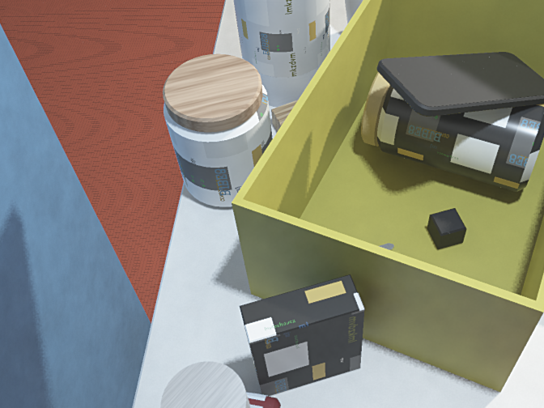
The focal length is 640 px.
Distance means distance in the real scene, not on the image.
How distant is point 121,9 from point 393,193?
6.667ft

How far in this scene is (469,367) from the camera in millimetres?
442

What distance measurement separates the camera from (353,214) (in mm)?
549

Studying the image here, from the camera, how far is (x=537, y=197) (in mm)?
544

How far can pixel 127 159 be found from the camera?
189.9 centimetres

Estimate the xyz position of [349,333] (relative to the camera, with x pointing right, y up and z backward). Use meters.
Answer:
(0.050, -0.084, -0.416)

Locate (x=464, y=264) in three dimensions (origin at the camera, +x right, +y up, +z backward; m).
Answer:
(0.155, -0.049, -0.510)

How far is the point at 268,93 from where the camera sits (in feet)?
2.066

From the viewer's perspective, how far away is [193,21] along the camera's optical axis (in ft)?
7.472

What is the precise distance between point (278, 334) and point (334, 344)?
5.2 cm

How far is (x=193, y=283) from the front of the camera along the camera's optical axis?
20.62 inches

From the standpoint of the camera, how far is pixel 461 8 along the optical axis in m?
0.571

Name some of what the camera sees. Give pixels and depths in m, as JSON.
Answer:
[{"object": "phone", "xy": [465, 82], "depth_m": 0.486}, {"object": "box", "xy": [305, 334], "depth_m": 0.400}, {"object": "jar", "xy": [217, 124], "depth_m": 0.486}]

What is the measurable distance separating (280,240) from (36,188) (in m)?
0.648
